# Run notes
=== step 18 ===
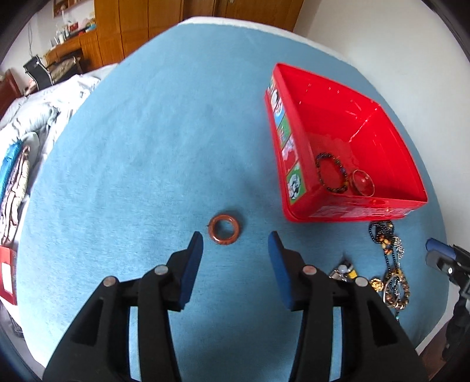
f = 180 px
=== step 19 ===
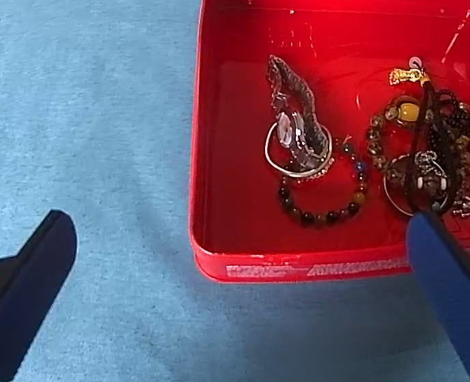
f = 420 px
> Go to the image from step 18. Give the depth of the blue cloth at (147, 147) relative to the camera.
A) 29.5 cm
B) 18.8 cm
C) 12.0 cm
B) 18.8 cm
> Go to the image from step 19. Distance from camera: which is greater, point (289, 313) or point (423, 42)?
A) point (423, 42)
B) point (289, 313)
A) point (423, 42)
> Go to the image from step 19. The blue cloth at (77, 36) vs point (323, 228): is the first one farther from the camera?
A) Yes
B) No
A) Yes
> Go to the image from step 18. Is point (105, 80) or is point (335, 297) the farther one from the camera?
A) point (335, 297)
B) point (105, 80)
B) point (105, 80)
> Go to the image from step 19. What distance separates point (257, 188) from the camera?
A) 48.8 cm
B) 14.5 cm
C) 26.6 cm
C) 26.6 cm
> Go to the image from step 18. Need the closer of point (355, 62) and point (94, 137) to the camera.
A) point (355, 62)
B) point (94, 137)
B) point (94, 137)
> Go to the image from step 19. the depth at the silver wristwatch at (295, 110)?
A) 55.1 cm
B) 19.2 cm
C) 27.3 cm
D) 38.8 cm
C) 27.3 cm
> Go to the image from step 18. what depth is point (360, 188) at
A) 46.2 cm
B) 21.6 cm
B) 21.6 cm
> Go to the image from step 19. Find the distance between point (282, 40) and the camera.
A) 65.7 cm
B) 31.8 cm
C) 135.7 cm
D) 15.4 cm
B) 31.8 cm
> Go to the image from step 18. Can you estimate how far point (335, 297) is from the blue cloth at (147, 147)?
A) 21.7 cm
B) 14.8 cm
A) 21.7 cm
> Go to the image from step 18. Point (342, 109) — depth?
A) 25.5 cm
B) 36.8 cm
A) 25.5 cm
